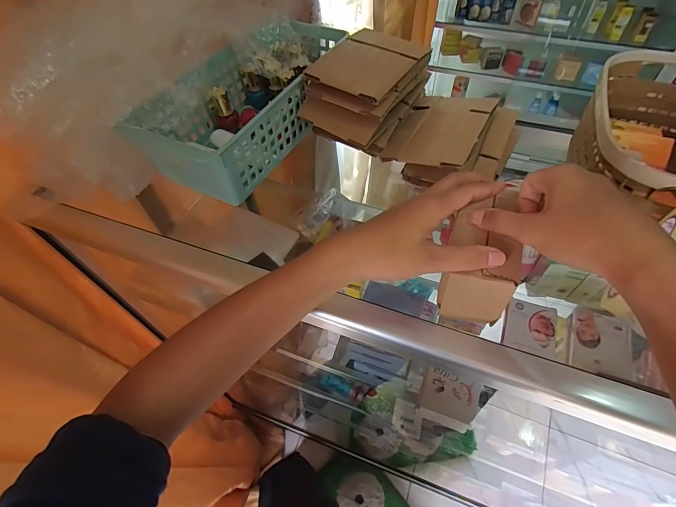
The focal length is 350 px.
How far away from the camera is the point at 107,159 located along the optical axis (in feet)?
1.320

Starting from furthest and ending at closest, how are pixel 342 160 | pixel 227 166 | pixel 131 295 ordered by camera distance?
pixel 342 160 > pixel 131 295 > pixel 227 166

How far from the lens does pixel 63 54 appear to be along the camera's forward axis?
15.50 inches

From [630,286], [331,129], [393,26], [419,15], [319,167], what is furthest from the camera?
[419,15]

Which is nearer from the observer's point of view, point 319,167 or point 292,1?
point 292,1

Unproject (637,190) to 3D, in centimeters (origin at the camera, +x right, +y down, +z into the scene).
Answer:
(25.8, -5.4, 29.8)

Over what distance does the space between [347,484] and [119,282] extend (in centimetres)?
89.0

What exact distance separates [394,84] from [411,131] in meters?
0.057

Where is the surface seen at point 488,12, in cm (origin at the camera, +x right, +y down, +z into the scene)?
(63.5, -101.2, 148.8)

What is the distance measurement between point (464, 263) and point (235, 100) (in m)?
0.423

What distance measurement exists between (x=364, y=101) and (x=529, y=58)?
1.556m

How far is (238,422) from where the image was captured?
3.528ft

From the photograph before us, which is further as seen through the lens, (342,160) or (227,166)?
(342,160)

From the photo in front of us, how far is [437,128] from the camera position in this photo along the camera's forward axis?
1.388 feet

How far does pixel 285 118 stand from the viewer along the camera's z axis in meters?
0.436

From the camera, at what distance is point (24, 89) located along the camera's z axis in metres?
0.373

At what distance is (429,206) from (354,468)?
1086mm

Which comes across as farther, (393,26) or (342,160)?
(342,160)

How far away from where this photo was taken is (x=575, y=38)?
1.446 metres

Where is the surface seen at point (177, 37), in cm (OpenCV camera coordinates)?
(-19.7, -26.6, 44.7)

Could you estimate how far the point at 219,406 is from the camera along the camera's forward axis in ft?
3.589

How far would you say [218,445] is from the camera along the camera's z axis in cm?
92.3

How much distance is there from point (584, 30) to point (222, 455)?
6.520 feet
